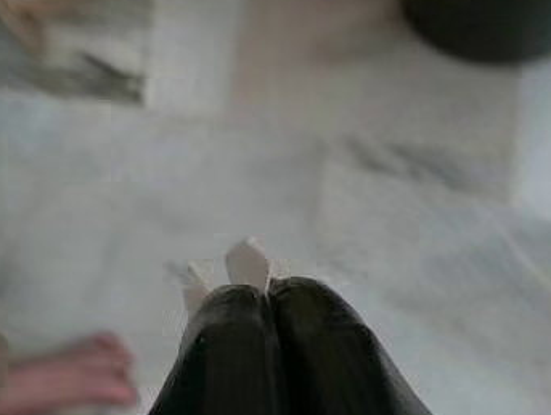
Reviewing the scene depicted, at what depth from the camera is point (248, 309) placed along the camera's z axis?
3.04 inches

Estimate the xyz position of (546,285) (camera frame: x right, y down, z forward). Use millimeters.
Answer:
(285, 83, 710)

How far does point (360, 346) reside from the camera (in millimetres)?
71

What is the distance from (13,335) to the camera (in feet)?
2.559

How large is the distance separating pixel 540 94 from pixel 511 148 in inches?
3.16

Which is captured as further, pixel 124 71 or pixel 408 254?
pixel 124 71

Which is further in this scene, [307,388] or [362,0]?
[362,0]

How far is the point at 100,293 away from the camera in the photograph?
2.551 ft

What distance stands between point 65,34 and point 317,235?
44.9 cm

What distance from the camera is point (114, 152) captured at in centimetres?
83.1

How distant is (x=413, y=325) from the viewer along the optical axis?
27.80 inches

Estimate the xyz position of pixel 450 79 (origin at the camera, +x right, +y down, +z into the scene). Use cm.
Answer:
(21.0, -15.4, 82.6)

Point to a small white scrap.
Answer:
(246, 261)

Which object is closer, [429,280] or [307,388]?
[307,388]

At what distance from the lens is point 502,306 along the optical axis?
2.316 feet

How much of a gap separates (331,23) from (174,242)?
1.142ft

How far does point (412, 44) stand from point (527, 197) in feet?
0.798

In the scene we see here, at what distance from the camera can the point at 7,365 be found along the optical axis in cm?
64.2
